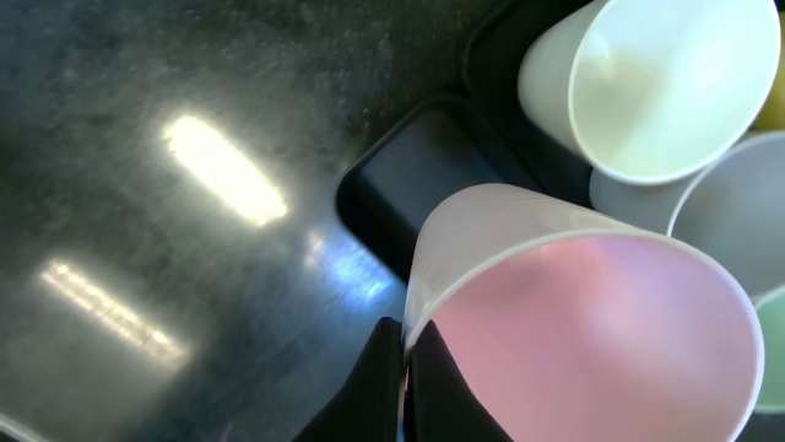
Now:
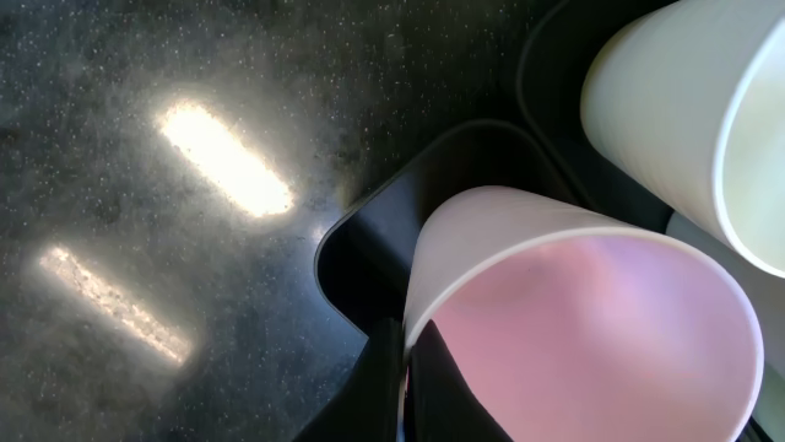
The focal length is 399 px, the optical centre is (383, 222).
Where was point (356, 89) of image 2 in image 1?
[357, 81]
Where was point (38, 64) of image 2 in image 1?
[133, 68]
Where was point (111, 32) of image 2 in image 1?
[185, 45]
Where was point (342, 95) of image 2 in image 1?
[348, 85]
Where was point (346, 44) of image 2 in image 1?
[350, 50]
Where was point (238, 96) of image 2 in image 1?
[273, 88]
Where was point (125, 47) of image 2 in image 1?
[194, 55]
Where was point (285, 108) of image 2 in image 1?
[307, 96]
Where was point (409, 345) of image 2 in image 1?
on the gripper
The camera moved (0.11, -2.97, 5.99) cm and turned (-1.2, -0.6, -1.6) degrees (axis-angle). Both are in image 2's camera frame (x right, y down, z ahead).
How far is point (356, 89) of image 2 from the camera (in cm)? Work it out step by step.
Match in image 1: (357, 81)
Lens distortion: small
Corrected for the turn = (357, 81) rotated by (1.2, 0.6, 1.6) degrees = (365, 71)
Disparity in y = 71 - 89 = -18 px
Pixels from centre = 71 - 222 = -151 px
Depth = (focal length × move down - pixels from centre × move ahead) / disparity = (399 × (-2.97) - (-151) × 5.99) / (-18) = (-1185.03 - (-904.49)) / (-18) = -280.54 / (-18) = 15.6 cm
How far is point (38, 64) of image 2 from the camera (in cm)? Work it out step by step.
Match in image 1: (133, 68)
Lens distortion: small
Corrected for the turn = (133, 68) rotated by (1.2, 0.6, 1.6) degrees = (141, 52)
Disparity in x = 141 - 38 = 103 px
Pixels from centre = 141 - 383 = -242 px
Depth = (focal length × move right - pixels from centre × move ahead) / disparity = (399 × 0.11 - (-242) × 5.99) / 103 = (43.89 - (-1449.58)) / 103 = 1493.47 / 103 = 14.5 cm
